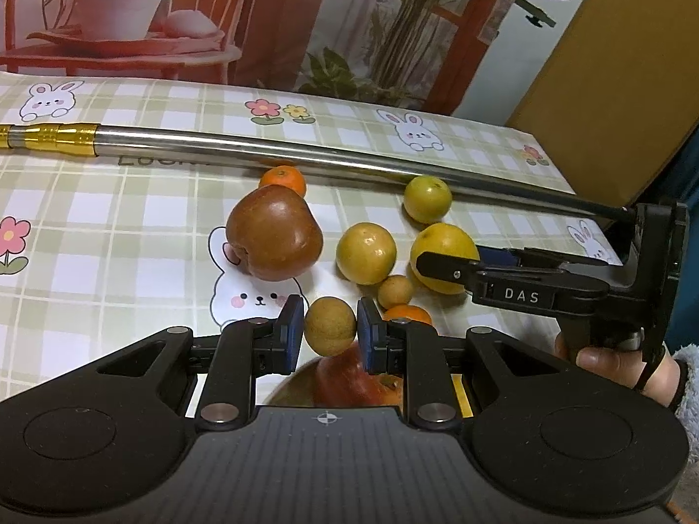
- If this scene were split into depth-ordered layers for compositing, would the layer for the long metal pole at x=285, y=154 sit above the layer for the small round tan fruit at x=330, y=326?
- no
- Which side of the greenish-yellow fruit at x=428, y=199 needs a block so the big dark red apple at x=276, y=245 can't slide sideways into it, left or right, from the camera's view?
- left
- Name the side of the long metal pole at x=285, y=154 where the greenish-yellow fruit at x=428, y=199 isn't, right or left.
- left
